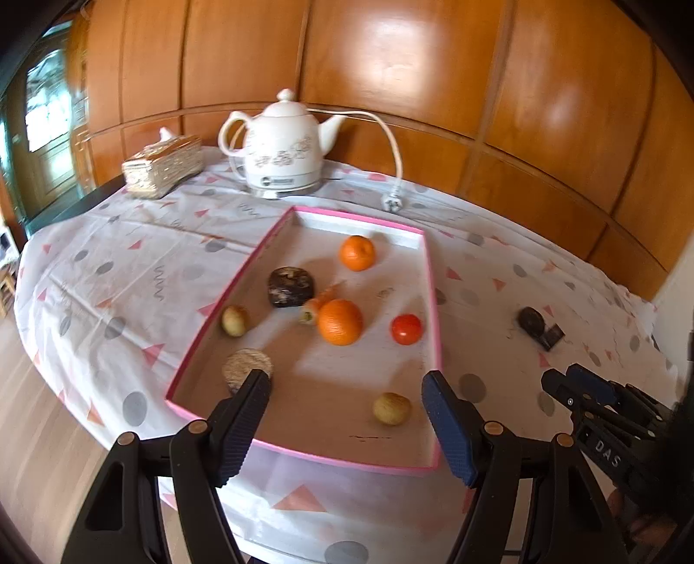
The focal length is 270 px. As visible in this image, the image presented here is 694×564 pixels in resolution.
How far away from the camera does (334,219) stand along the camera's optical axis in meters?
0.351

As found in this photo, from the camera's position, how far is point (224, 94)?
17.87 inches

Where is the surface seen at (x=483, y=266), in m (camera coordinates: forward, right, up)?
(0.369, 0.213, 0.055)

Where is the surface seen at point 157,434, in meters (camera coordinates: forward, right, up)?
(0.147, -0.143, -0.101)

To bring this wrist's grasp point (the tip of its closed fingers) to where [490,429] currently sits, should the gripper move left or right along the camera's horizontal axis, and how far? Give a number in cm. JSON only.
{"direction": "right", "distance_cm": 4.7}

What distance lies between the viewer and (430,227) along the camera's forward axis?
1.279 ft

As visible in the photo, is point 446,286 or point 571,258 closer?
point 446,286

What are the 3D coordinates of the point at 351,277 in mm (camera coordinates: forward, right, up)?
(294, 7, 27)

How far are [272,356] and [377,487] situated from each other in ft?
0.431

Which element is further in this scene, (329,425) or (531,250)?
(531,250)

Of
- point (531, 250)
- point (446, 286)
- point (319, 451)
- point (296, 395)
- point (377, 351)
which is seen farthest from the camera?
point (531, 250)

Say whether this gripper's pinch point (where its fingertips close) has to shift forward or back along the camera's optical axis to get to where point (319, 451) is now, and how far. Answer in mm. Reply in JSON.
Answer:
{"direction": "forward", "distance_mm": 32}

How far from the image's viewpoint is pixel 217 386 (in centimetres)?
18.4

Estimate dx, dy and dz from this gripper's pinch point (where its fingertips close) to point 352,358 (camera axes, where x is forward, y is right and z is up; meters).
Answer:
(0.090, 0.007, -0.012)

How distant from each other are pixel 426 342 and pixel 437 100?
0.451 m

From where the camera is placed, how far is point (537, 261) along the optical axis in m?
0.384

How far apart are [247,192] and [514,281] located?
48.2cm

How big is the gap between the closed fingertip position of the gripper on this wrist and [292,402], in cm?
7.9

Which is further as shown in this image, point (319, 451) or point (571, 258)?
point (571, 258)

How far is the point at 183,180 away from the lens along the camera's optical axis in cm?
46.5

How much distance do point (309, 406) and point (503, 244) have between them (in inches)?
15.62

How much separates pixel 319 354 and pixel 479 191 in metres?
0.477

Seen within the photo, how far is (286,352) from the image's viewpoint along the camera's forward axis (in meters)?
0.217

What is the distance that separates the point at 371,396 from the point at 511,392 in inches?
5.74

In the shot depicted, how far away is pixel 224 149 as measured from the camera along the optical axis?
0.403 metres

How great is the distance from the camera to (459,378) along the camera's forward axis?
221 mm

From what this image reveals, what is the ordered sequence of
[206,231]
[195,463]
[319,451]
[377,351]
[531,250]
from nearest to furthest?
[195,463] → [319,451] → [377,351] → [206,231] → [531,250]
